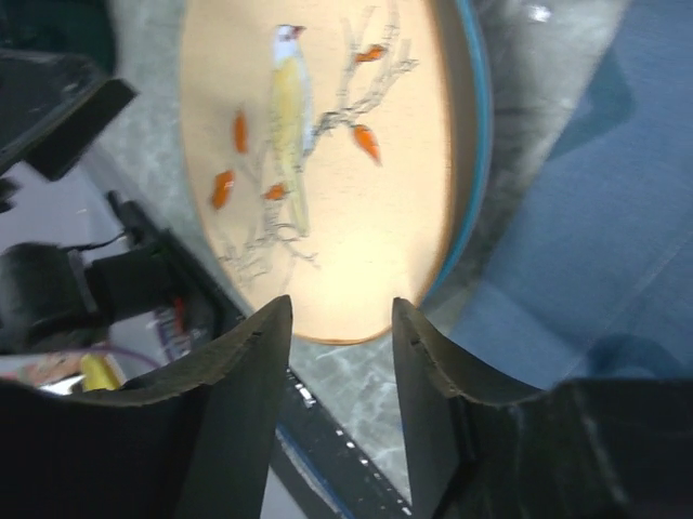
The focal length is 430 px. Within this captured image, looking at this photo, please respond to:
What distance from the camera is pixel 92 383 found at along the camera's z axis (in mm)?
667

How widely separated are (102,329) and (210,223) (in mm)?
172

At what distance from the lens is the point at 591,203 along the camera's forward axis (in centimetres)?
14.1

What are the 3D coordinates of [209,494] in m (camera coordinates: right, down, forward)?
(-0.026, 0.042, 0.075)

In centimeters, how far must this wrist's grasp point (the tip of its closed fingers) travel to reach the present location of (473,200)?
6.2

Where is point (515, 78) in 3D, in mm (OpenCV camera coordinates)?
(58, -64, 151)

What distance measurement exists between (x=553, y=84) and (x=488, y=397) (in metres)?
0.12

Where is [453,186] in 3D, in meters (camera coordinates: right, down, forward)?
(0.033, -0.024, 0.143)

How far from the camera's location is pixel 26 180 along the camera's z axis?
22.22 inches

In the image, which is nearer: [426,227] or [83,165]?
[426,227]

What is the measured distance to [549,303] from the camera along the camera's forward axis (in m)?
0.16

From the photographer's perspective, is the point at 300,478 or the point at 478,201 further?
the point at 300,478

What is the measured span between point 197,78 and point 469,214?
0.19 meters

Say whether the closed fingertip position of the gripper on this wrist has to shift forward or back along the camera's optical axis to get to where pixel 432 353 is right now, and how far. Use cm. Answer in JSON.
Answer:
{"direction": "back", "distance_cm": 5.5}

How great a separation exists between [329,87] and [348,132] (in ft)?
0.07

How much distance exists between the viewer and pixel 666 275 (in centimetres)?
13.0

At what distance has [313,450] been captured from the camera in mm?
319

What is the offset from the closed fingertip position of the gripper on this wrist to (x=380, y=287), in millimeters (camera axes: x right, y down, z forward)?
(17, -6, 35)

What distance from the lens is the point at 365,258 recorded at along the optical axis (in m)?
0.19

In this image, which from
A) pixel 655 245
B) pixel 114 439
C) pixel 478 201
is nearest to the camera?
pixel 114 439

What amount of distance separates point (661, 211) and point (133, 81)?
42.8 cm

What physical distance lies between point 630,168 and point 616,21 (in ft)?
0.14

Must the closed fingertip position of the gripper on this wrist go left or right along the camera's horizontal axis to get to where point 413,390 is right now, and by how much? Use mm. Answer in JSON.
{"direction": "right", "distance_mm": 18}

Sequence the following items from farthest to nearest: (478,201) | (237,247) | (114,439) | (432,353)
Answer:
(237,247) → (478,201) → (432,353) → (114,439)

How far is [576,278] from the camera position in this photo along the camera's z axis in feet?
0.49

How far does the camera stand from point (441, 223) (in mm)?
149

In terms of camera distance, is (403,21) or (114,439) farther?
(403,21)
